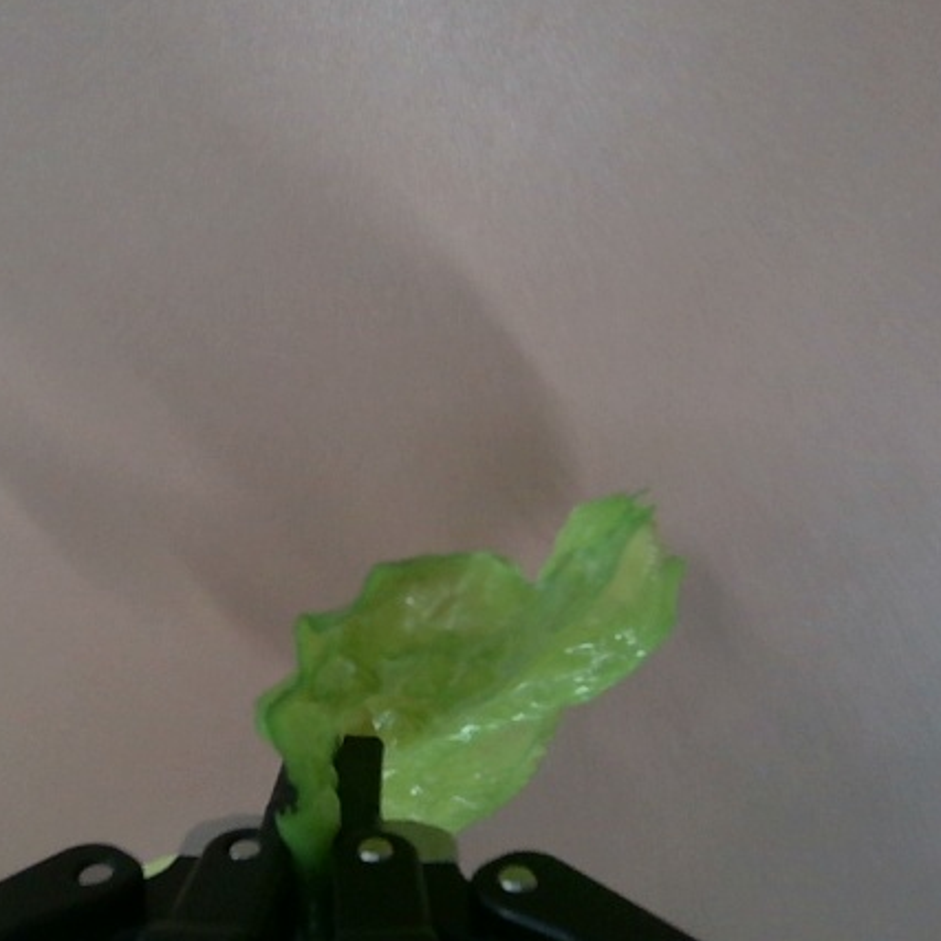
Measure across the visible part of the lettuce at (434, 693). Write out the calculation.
Physical size ~ 7.7 cm
Opposite edges: (271, 742), (672, 622)
Size in pixels = sqrt((672 - 271)**2 + (742 - 622)**2) = 419 px
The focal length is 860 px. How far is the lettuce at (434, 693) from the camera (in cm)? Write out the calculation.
Distance from the camera = focal length * physical size / size in pixels = 860 * 7.7 / 419 = 15.8 cm
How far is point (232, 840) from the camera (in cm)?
12.0
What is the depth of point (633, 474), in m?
0.229
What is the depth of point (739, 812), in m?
0.245
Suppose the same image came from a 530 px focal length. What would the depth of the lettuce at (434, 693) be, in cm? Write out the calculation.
Distance from the camera = focal length * physical size / size in pixels = 530 * 7.7 / 419 = 9.7 cm
